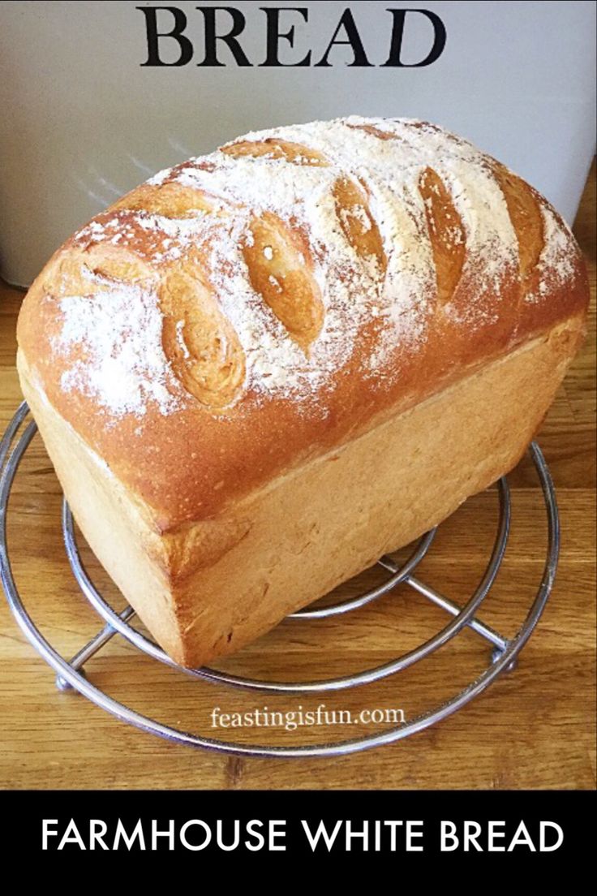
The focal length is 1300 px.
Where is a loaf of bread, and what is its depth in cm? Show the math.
Position in the image: (295, 363)
Edge pixels: (76, 515), (537, 192)
Apparent size = √((537 - 76)² + (515 - 192)²) = 563 px
Real size ≈ 21.0 cm
Depth = focal length · real size / apparent size = 1300 · 21.0 / 563 = 48.5 cm
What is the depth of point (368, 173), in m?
0.506
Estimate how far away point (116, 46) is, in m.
0.561
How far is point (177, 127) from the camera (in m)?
0.609
